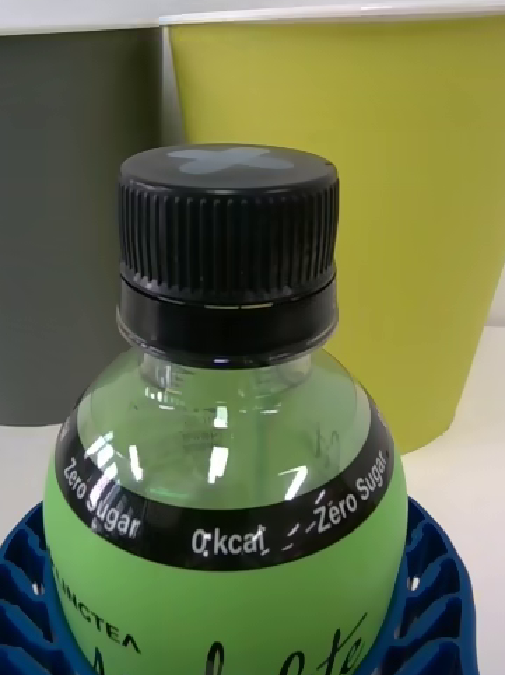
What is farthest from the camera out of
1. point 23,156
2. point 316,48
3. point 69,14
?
point 69,14

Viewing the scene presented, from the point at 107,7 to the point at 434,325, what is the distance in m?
0.315

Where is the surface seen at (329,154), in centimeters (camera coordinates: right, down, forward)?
(3.1, -7.5, 22.4)

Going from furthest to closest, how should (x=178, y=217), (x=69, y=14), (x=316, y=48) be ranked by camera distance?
(x=69, y=14) → (x=316, y=48) → (x=178, y=217)

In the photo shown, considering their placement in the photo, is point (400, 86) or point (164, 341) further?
point (400, 86)

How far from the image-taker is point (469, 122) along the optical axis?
0.220m

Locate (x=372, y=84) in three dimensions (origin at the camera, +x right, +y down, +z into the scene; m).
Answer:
(0.045, -0.095, 0.205)

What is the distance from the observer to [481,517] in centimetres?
28.7

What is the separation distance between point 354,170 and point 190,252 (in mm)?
170

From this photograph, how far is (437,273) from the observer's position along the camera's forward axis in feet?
0.863

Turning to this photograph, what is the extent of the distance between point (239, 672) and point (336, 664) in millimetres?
17

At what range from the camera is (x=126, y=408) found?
91 millimetres

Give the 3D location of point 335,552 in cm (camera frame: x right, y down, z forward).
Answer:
(1.2, 3.3, 8.6)

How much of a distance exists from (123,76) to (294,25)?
0.348 ft

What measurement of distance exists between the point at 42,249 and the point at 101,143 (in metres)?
0.065

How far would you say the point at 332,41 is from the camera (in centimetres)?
19.6

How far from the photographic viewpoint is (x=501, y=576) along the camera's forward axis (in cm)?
25.7

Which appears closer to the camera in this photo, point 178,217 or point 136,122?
point 178,217

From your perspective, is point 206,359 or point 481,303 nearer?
point 206,359

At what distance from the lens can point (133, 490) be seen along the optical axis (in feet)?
0.274

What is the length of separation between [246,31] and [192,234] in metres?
0.163

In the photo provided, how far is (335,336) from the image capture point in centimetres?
27.8

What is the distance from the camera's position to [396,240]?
0.247 metres
